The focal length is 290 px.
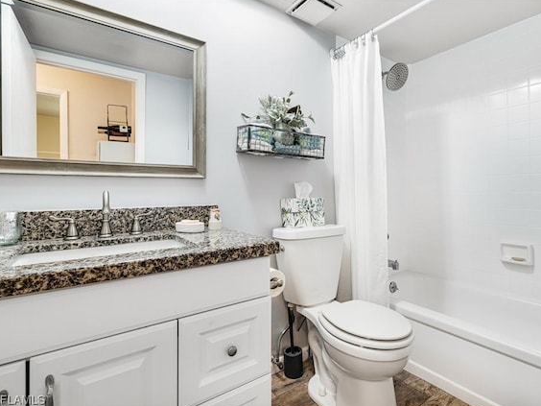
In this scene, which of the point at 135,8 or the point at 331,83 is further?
the point at 331,83

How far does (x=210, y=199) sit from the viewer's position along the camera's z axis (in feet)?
4.92

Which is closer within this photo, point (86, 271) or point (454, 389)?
point (86, 271)

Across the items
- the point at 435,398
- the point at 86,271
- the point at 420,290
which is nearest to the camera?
the point at 86,271

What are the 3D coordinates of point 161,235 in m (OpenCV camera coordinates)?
(-0.45, 0.14, 1.24)

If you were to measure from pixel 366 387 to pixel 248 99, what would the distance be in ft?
4.99

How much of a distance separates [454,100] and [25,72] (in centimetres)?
259

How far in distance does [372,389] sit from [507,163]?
1710mm

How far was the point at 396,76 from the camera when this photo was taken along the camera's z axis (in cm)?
198

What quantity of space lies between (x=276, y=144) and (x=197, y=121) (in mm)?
415

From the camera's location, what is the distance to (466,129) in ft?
6.97

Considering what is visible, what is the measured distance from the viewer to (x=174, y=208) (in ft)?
4.52

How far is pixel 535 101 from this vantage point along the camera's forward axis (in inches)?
69.8

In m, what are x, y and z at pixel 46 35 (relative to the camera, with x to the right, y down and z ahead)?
(-0.86, -0.64, 1.17)

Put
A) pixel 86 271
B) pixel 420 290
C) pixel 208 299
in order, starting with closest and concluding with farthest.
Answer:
1. pixel 86 271
2. pixel 208 299
3. pixel 420 290

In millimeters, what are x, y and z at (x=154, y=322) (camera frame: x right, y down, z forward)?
(-308, 319, 799)

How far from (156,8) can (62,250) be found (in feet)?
3.68

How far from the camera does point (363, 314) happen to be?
133cm

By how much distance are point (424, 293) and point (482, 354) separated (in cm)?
94

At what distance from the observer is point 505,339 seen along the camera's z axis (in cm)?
130

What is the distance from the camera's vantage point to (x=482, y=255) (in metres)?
2.02

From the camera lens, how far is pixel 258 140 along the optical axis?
1.49 m
